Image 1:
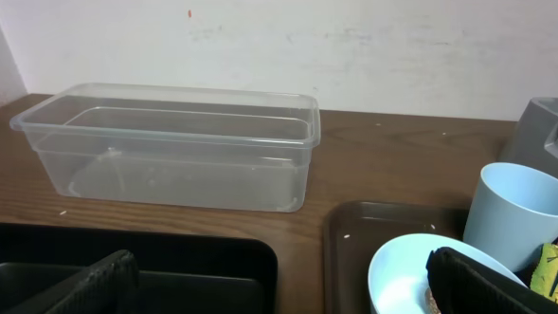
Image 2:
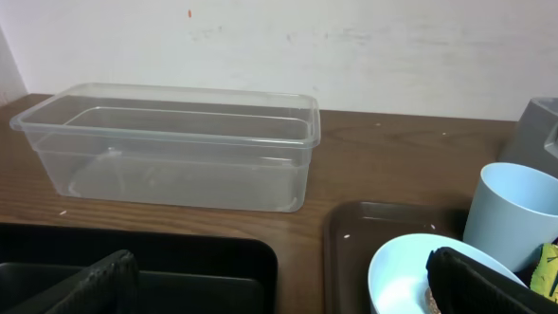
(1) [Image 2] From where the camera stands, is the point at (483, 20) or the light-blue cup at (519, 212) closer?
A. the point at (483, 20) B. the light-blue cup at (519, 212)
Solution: B
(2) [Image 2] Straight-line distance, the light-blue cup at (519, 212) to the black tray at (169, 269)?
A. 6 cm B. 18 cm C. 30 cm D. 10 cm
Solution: C
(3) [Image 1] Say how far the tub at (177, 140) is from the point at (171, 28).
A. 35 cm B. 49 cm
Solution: A
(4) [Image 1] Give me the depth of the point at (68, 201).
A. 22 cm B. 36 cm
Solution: B
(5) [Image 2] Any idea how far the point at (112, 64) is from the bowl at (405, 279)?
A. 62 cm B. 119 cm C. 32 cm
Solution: A
